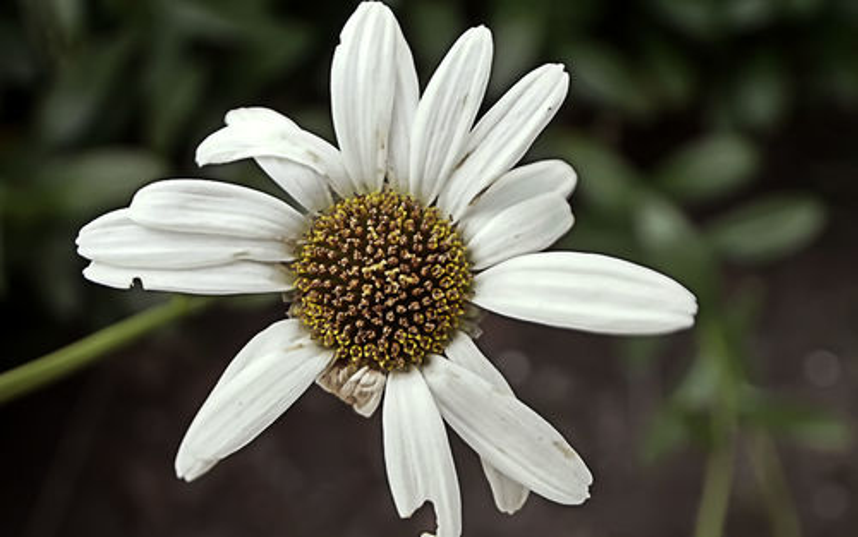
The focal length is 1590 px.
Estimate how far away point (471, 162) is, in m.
0.186
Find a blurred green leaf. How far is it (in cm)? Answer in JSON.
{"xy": [88, 182], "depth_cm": 25.5}
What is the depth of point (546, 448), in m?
0.180
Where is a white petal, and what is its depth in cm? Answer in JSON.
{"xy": [586, 294], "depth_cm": 17.6}
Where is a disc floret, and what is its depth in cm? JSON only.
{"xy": [381, 280], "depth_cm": 19.5}
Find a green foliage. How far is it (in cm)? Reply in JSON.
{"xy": [767, 229], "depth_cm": 28.7}
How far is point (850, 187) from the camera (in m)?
0.333
